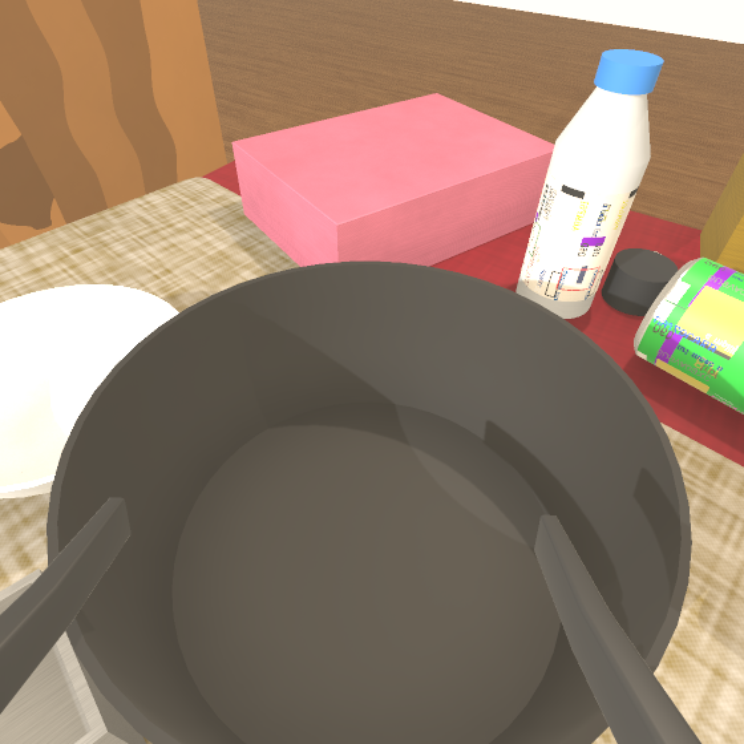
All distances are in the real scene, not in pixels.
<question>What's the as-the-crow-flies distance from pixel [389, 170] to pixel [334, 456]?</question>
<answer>roughly 216 mm</answer>
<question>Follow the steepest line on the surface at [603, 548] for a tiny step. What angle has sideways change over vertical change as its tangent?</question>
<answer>roughly 9 degrees</answer>
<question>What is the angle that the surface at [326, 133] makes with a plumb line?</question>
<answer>roughly 90 degrees</answer>
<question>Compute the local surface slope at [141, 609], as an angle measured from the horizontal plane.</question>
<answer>roughly 79 degrees</answer>
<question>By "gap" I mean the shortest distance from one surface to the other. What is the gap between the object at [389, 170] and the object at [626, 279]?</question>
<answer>roughly 91 mm</answer>
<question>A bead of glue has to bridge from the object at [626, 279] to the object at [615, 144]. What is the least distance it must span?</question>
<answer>roughly 9 mm</answer>
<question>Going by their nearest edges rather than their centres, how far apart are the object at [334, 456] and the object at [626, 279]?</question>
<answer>roughly 152 mm</answer>
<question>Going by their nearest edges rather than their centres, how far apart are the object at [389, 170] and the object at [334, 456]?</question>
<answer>roughly 82 mm</answer>
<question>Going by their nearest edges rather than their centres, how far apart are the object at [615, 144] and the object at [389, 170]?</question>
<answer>roughly 51 mm</answer>
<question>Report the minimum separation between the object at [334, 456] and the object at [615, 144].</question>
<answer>roughly 109 mm</answer>
